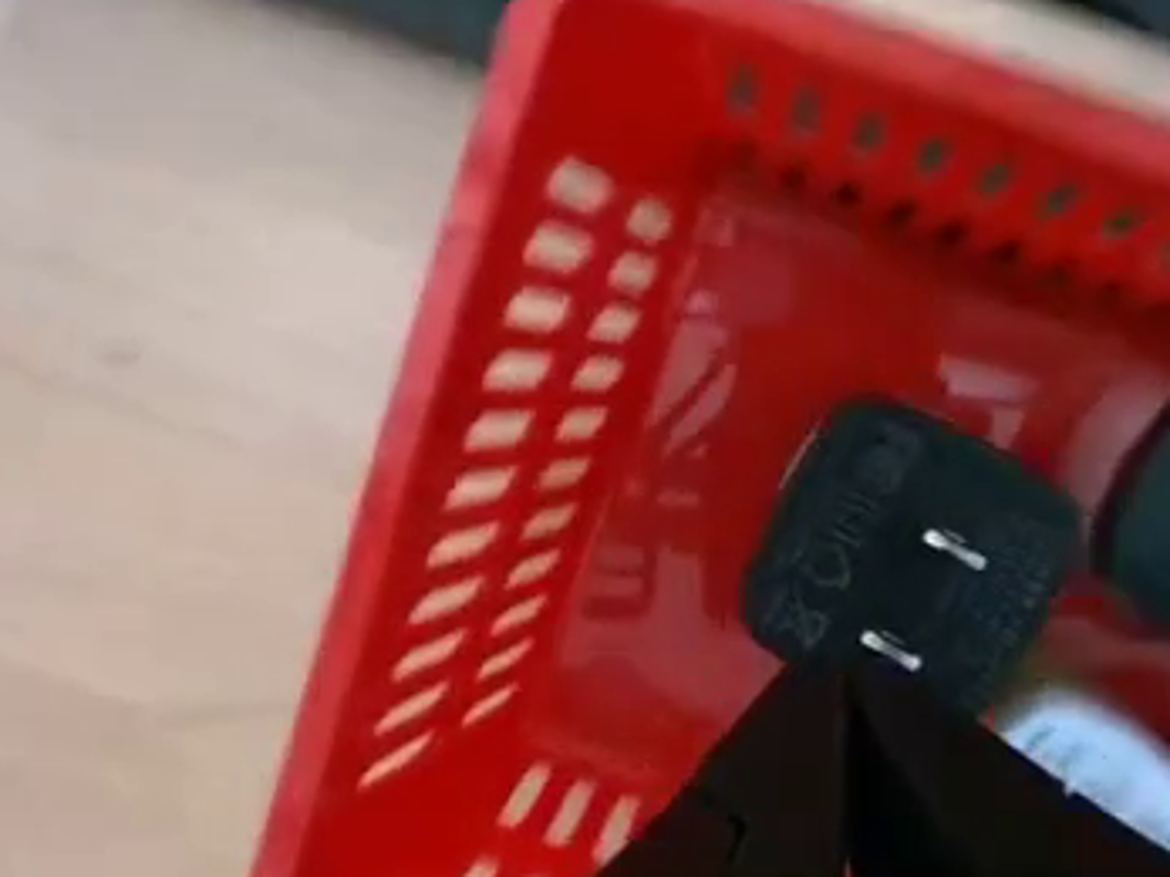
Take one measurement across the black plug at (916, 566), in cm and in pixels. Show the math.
True size ≈ 3.5 cm
Opposite edges: (780, 499), (1039, 628)
Size in the image = √((1039 − 780)² + (628 − 499)²) = 289 px
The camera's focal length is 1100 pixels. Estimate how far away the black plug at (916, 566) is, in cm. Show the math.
Depth = focal length × true size ÷ size in the image = 1100 × 3.5 ÷ 289 = 13.3 cm
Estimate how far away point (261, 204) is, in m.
0.160
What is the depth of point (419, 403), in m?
0.104
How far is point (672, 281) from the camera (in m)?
0.154
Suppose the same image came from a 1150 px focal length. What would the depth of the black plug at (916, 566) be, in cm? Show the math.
Depth = focal length × true size ÷ size in the image = 1150 × 3.5 ÷ 289 = 13.9 cm
